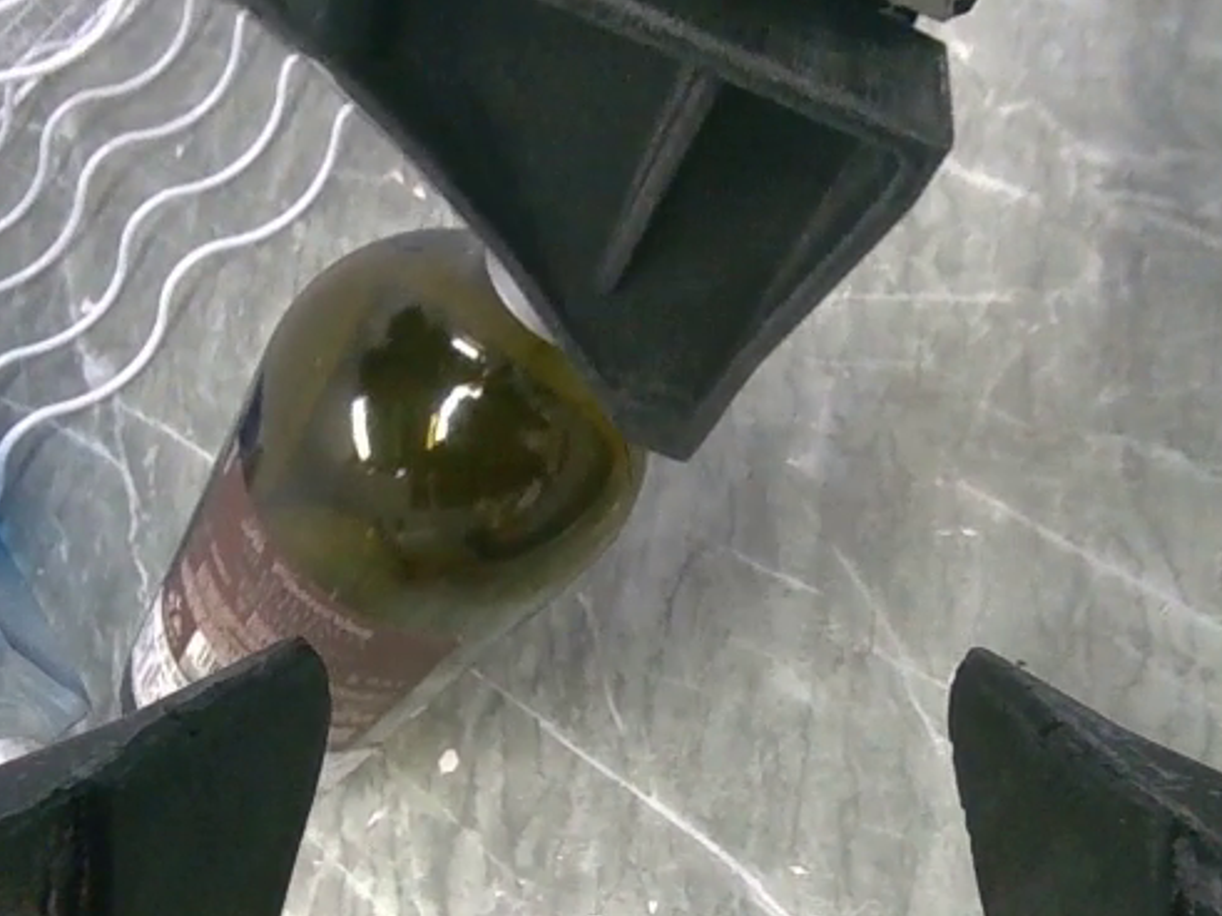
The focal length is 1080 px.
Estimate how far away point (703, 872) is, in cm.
30.2
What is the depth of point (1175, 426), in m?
0.30
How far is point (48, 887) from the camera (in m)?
0.08
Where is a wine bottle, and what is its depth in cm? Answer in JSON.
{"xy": [429, 469], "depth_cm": 17.6}
